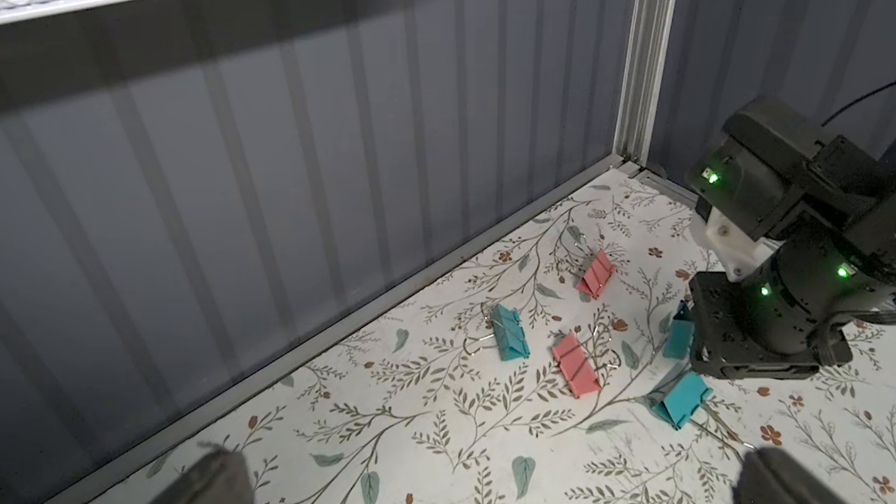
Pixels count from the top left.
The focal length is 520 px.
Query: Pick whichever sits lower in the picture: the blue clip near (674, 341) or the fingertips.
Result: the fingertips
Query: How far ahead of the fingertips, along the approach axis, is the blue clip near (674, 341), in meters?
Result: 0.298
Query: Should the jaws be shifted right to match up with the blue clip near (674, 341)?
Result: yes
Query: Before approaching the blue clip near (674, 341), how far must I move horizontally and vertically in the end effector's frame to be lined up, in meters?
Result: right: 0.172, then down: 0.247
